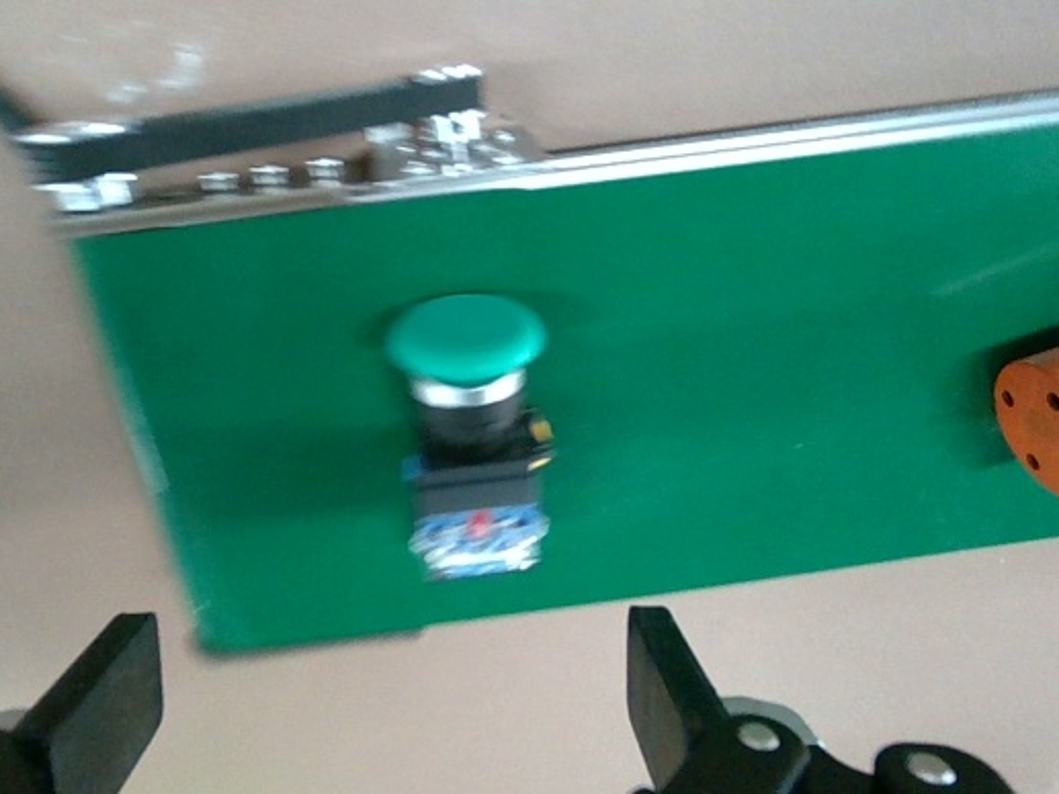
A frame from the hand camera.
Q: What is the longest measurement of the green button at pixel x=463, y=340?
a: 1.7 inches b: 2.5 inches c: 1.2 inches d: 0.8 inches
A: a
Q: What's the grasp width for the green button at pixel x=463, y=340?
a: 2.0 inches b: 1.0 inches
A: b
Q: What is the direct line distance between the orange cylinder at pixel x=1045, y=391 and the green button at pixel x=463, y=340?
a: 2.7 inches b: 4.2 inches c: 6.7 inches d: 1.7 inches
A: c
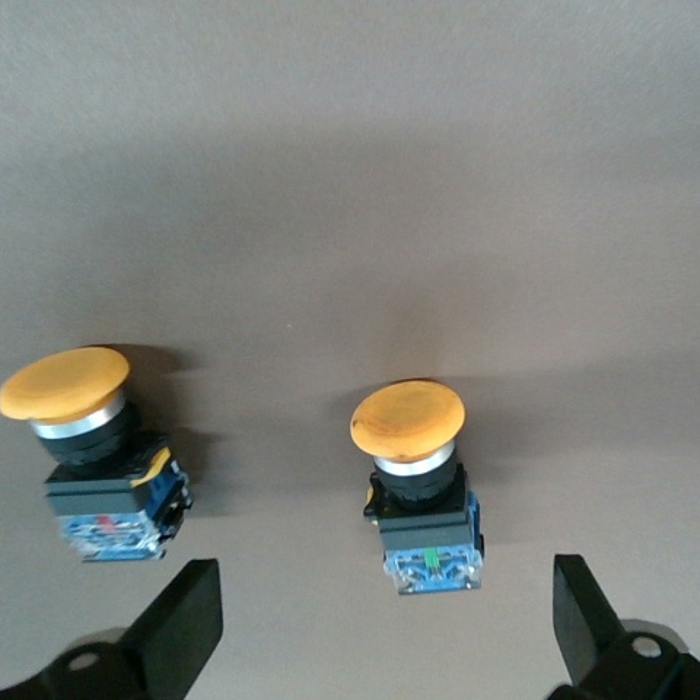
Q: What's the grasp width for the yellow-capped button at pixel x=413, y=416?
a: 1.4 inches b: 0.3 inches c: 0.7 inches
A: a
